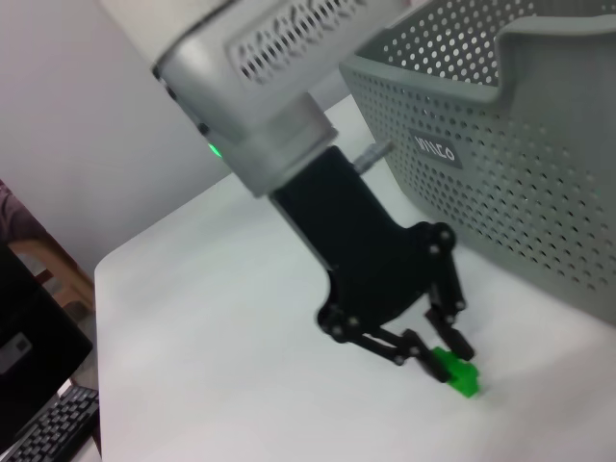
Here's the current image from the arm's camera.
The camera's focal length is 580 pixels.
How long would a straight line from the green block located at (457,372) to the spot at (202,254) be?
38 cm.
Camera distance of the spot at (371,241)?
28 cm.
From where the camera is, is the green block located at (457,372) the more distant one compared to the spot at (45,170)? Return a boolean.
False
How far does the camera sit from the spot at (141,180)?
82 cm.
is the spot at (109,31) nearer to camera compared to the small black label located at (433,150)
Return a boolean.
False
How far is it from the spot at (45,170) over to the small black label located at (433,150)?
59 cm.
